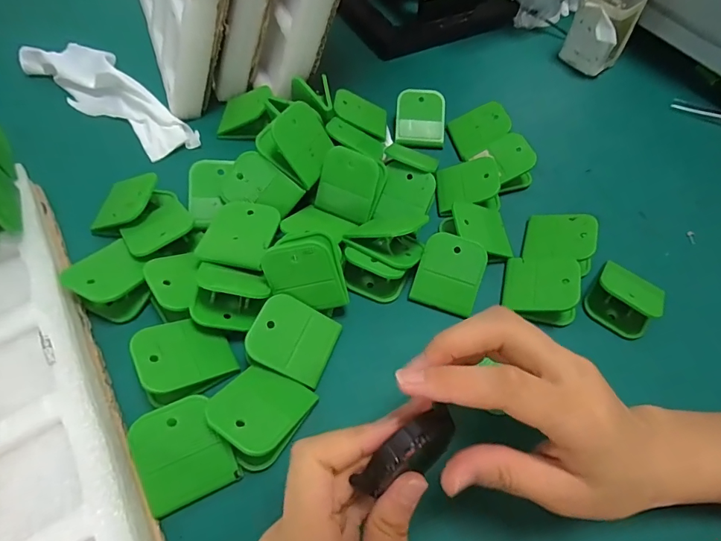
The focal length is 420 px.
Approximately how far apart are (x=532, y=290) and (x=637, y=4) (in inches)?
13.74

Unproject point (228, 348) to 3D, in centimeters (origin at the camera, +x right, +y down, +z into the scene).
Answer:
(-8.7, 5.2, 29.7)

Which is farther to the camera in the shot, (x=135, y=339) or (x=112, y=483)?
(x=135, y=339)

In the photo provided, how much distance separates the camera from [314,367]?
0.287 m

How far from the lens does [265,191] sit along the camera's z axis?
335 millimetres

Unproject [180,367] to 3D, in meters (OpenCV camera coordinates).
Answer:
(-0.110, 0.060, 0.278)

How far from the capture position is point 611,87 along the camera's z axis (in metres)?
0.441

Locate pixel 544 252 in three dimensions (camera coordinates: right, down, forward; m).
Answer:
(0.144, -0.014, 0.313)

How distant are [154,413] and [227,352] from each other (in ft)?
0.185

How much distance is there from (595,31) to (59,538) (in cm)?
58.0

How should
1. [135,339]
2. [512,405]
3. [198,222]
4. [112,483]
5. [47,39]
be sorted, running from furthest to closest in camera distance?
[47,39]
[198,222]
[135,339]
[112,483]
[512,405]

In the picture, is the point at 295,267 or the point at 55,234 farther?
the point at 55,234

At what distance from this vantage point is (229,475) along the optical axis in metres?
0.256

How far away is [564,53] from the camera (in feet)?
1.516

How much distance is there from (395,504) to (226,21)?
0.382m

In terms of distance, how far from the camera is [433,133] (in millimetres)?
393

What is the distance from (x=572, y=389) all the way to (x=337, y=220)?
22.0cm

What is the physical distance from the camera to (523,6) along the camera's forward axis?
49.3 cm

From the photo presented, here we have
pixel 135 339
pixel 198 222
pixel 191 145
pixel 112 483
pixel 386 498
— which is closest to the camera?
pixel 386 498

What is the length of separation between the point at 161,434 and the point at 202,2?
32.0 cm

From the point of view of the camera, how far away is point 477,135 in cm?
38.3

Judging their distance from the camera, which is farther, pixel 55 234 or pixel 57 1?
pixel 57 1

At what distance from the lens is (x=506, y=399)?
16.2 cm
